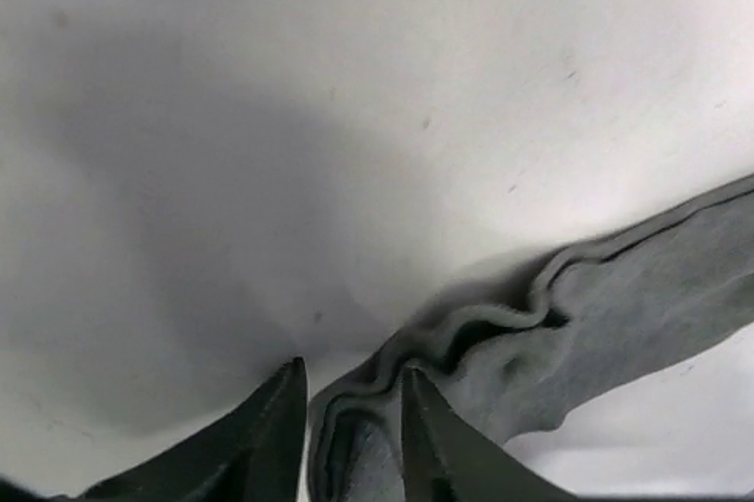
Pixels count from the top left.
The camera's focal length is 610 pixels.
<question>How far forward of the tool tip is the soft grey knitted sock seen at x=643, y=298, along the tool axis? Report lengths in centimeters. No need to be exact. Write numbers in words.</question>
<answer>Four centimetres.</answer>
<question>How far left or right should I steer the arm to line up with the soft grey knitted sock? Report lengths in centimeters. No need to be exact. Write numbers in words.</question>
<answer>Nine centimetres right.</answer>
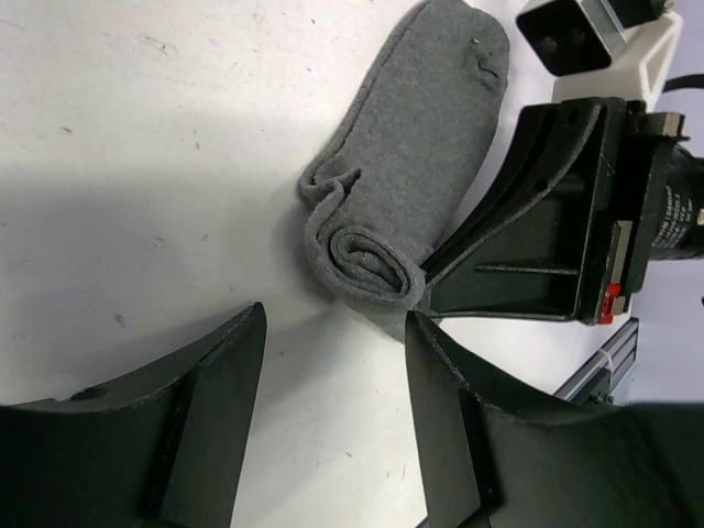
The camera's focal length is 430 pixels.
<question>How far forward of the tool tip is the soft grey knitted sock, along the tool axis? Report lengths in centimeters. No need to be exact. Write numbers in words.</question>
<answer>Six centimetres.</answer>
<question>How far left or right should I steer the arm to line up with the soft grey knitted sock? Report lengths in centimeters. No need to be exact. Write numbers in words.</question>
<answer>Two centimetres right.</answer>
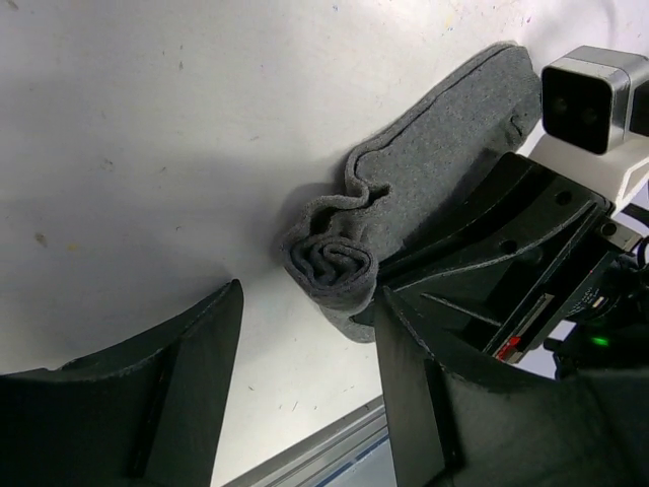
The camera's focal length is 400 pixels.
<question>How far forward of the tool tip is the soft grey knitted sock, along the tool axis? Report lengths in centimeters. No need to be exact. Write numbers in words.</question>
<answer>Seven centimetres.</answer>
<question>How far left or right should I steer the arm to line up with the soft grey knitted sock? Report lengths in centimeters. No need to be exact. Write numbers in words.</question>
<answer>Five centimetres right.</answer>
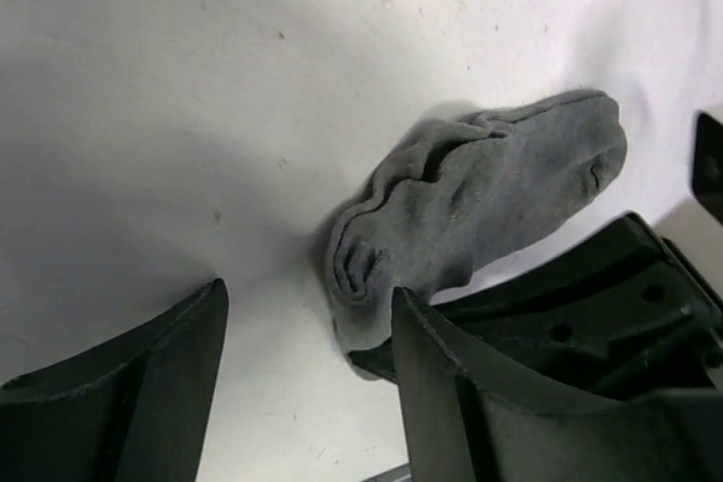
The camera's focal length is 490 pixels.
<question>How far forward of the tool tip is the soft grey knitted sock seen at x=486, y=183, along the tool axis? Report lengths in centimeters. No need to be exact. Write numbers in words.</question>
<answer>Seven centimetres.</answer>
<question>How far left or right should I steer the arm to line up with the soft grey knitted sock? Report lengths in centimeters. No need to be exact. Write numbers in words.</question>
<answer>Seven centimetres right.</answer>
